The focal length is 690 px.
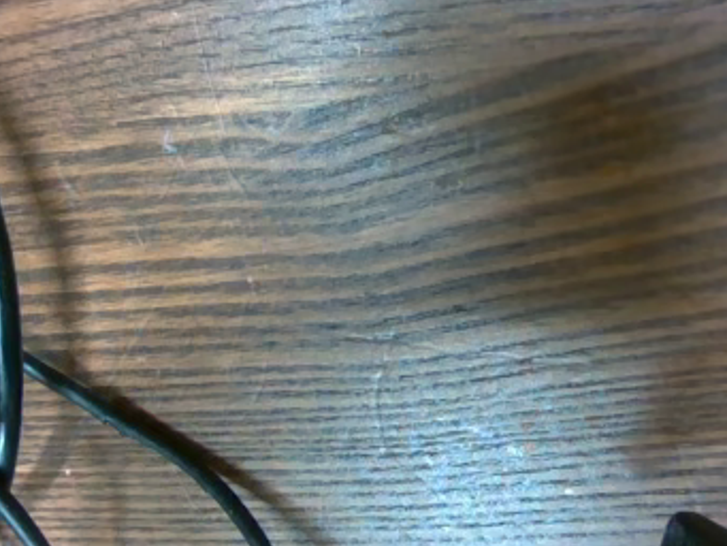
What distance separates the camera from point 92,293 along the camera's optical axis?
121 millimetres

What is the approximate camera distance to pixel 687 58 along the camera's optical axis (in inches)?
3.71

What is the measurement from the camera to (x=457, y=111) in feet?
0.332

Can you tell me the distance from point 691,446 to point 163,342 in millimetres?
90

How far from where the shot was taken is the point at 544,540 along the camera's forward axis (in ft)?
0.399

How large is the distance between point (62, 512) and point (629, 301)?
4.62 inches

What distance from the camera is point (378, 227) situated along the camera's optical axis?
0.357ft

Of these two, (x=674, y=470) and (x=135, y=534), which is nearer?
(x=674, y=470)

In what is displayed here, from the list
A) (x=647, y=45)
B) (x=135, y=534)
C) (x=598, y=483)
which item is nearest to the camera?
(x=647, y=45)

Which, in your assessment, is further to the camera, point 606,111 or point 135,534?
point 135,534

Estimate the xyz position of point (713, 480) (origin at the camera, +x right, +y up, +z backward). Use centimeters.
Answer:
(5.6, -3.3, -11.3)

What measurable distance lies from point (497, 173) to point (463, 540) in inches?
2.61

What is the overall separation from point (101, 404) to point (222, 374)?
0.026 m

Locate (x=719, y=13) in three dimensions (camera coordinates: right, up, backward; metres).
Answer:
(0.046, 0.033, -0.092)

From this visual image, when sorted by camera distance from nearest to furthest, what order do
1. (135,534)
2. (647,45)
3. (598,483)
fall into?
(647,45)
(598,483)
(135,534)

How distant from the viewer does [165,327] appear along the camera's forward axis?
0.397 feet

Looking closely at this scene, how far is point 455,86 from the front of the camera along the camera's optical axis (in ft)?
0.329

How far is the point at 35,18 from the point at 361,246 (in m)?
0.063

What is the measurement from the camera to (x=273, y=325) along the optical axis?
11.7 cm

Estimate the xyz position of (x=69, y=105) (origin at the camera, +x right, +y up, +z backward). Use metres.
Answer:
(-0.048, 0.027, -0.111)

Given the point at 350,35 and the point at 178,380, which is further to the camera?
the point at 178,380

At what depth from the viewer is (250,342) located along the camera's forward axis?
0.390 feet
